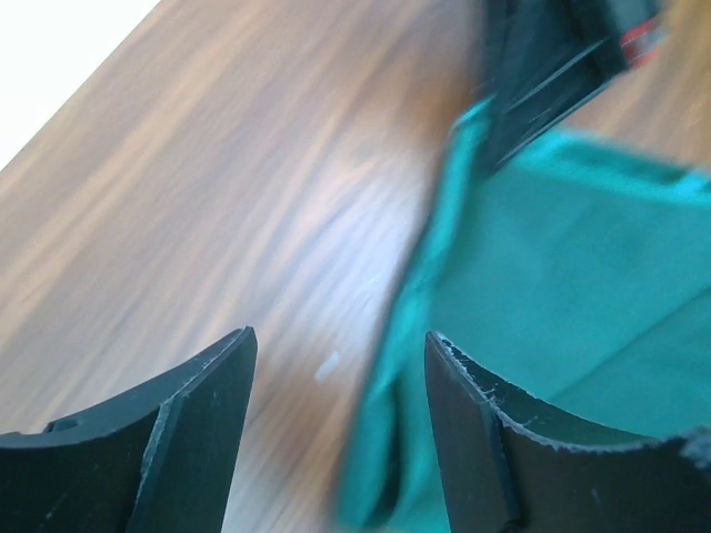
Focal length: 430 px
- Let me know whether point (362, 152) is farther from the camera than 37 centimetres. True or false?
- False.
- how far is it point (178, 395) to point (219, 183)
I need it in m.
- 0.176 metres.
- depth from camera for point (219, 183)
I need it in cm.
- 24.2 centimetres.
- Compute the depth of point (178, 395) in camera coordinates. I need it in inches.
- 3.5 inches.
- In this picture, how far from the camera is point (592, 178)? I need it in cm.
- 26.3 centimetres.
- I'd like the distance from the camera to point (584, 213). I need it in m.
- 0.258 metres.
